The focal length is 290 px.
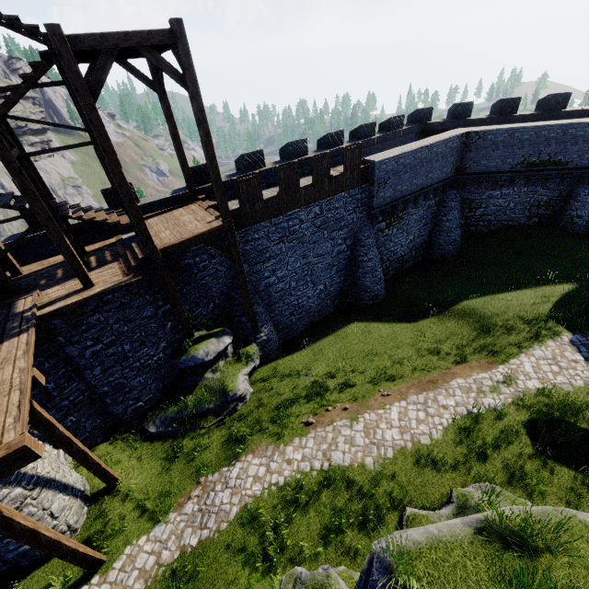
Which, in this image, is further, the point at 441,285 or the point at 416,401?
the point at 441,285

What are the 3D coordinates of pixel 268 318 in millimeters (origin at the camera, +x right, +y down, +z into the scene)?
(-1419, 1319, 15930)

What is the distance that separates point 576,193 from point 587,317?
44.7ft

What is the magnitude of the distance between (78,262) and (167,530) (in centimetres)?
915

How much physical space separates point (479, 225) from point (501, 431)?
17310 mm

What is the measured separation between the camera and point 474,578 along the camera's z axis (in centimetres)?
447

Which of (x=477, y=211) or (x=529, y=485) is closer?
(x=529, y=485)

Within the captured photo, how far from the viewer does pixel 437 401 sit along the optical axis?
11.5 meters

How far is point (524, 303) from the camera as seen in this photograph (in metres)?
15.8

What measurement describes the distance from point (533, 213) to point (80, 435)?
2959cm

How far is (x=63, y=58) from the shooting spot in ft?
23.6

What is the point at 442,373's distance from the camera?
13328mm

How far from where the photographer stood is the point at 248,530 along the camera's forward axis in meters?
8.84

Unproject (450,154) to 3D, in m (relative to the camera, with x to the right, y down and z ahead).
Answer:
(9.94, -8.94, 18.77)

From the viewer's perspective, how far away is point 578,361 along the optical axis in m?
12.2

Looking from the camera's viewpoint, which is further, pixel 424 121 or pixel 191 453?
pixel 424 121

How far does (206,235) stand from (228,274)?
3088mm

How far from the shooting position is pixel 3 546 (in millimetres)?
8102

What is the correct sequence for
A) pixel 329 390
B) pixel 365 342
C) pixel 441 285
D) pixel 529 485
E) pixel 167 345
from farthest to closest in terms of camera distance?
1. pixel 441 285
2. pixel 365 342
3. pixel 329 390
4. pixel 167 345
5. pixel 529 485

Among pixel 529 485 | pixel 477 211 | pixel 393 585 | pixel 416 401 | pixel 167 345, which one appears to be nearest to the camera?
pixel 393 585

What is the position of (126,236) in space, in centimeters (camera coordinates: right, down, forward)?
(-780, -271, 1367)

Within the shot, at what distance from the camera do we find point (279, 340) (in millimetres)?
17062

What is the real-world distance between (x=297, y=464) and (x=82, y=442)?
8293mm
